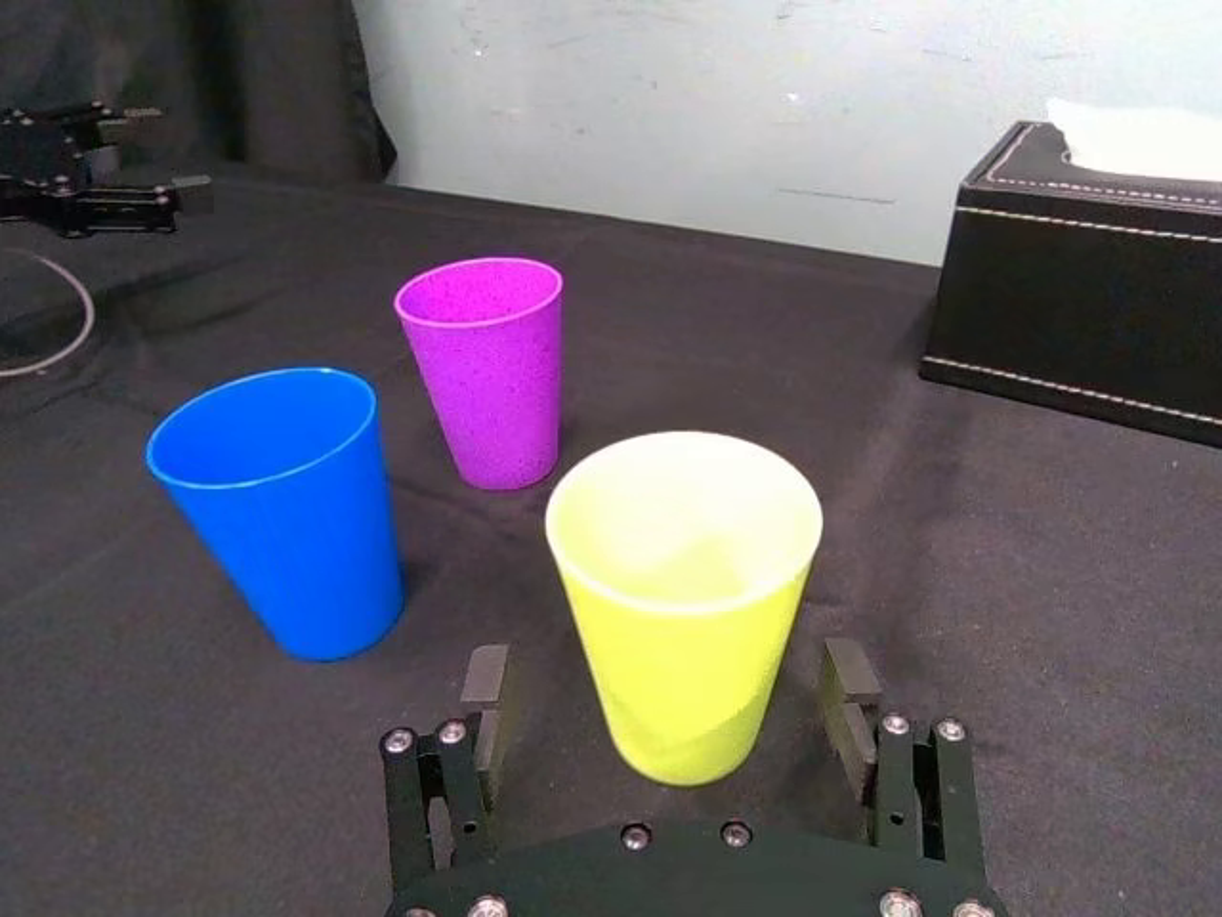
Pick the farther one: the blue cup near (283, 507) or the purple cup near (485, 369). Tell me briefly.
The purple cup, by depth.
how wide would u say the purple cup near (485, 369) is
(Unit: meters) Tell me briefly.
About 0.054 m.
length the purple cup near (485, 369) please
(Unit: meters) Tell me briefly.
0.096 m end to end.
